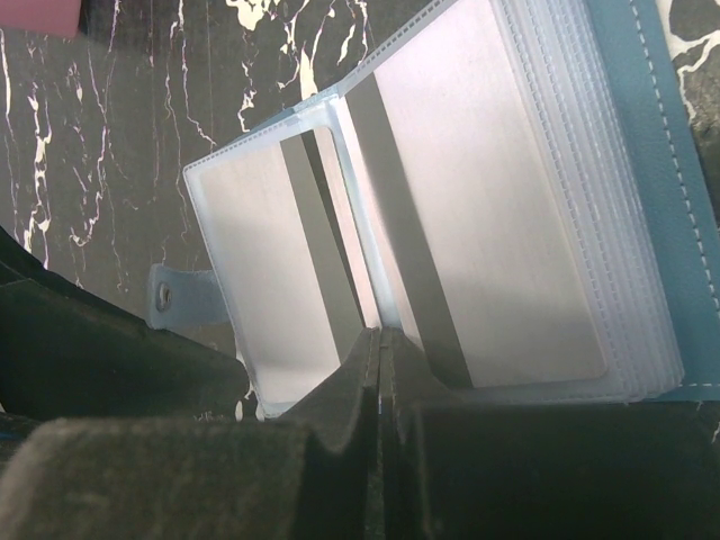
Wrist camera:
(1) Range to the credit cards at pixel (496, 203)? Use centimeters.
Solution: Measured from the camera, the credit cards at pixel (496, 203) is 10.7cm away.
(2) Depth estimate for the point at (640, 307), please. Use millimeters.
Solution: In this image, the depth of the point at (640, 307) is roughly 95mm.
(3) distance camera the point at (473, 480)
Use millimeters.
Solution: The estimated depth of the point at (473, 480) from the camera is 30mm.
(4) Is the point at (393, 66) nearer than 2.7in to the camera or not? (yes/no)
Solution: No.
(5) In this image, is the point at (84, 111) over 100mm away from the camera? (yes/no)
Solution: Yes.
